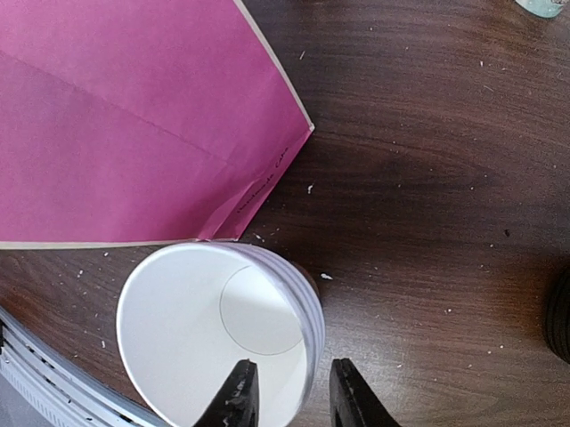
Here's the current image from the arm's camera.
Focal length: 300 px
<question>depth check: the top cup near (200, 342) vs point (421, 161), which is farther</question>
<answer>point (421, 161)</answer>
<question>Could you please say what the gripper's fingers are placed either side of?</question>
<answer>The side of a white cup</answer>
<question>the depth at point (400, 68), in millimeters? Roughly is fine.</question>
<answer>approximately 228 mm</answer>
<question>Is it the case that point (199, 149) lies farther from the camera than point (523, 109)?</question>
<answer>no</answer>
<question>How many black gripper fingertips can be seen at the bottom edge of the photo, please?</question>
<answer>Two fingertips</answer>
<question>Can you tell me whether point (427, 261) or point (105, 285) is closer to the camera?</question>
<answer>point (427, 261)</answer>
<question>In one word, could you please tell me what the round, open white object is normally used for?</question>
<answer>Drinking</answer>
